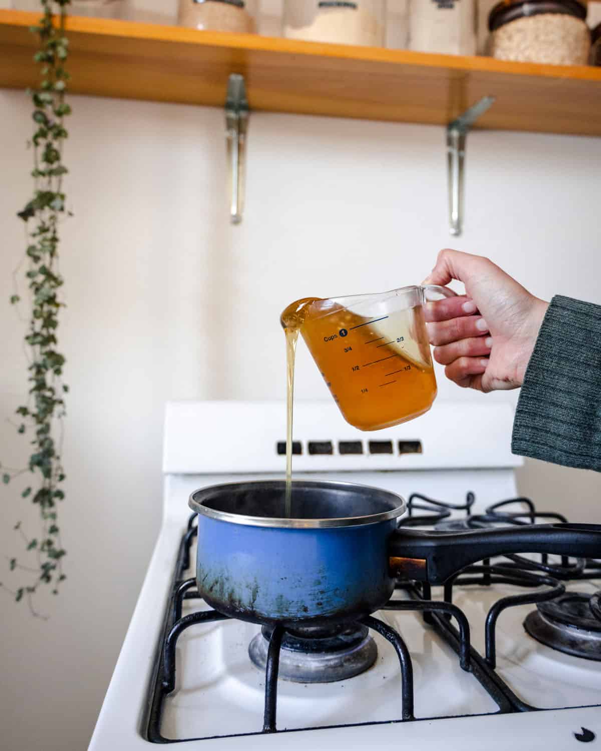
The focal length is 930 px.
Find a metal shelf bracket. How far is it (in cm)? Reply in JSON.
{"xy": [236, 143], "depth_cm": 121.6}
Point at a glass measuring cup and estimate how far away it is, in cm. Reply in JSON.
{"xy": [372, 352], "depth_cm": 71.9}
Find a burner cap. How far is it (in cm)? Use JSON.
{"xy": [318, 653], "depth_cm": 64.8}
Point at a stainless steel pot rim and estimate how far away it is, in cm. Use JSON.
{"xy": [291, 520], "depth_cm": 60.2}
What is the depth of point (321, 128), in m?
1.259
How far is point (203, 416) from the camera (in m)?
1.059
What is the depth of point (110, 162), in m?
1.194
